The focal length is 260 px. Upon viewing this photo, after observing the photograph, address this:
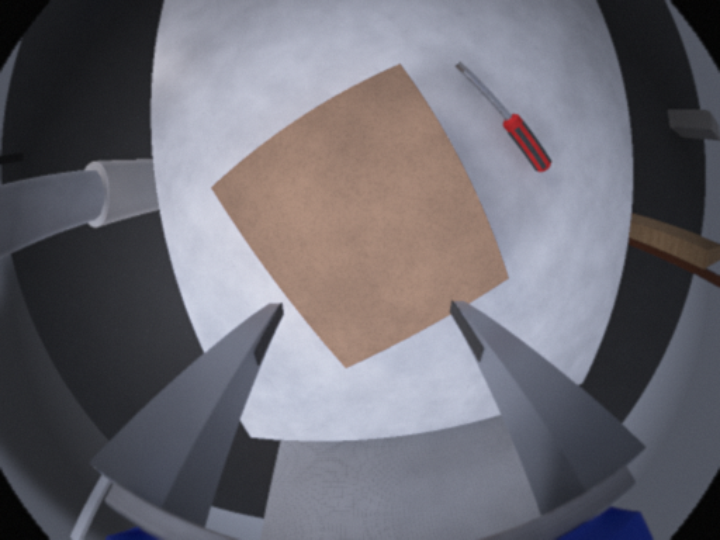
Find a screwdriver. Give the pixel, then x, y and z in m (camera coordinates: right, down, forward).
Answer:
(513, 125), at (0.150, -0.140, 0.189)

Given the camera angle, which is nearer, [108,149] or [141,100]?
[141,100]

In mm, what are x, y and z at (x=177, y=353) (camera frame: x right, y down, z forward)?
(-1149, 528, 1266)

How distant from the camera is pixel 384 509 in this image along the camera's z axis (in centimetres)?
33.5

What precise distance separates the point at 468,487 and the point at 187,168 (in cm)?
69.3

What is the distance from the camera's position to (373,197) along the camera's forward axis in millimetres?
186

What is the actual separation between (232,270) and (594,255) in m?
0.48

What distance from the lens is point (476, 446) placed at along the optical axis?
44.1 centimetres

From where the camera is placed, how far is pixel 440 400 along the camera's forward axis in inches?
13.00

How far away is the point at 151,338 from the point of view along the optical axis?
1231 mm

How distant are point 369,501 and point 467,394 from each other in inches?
12.03

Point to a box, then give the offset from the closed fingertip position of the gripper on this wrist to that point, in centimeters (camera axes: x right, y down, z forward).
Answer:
(364, 217), offset (0.0, -5.8, 7.7)

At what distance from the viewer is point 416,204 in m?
0.19

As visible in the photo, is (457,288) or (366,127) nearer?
(366,127)

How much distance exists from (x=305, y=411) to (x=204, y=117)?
39.9 centimetres

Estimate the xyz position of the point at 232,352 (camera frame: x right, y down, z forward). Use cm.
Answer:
(-4.2, 2.7, 7.3)

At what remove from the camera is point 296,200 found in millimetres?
185

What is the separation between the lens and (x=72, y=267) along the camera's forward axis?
104.6 centimetres

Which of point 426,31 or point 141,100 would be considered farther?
point 141,100
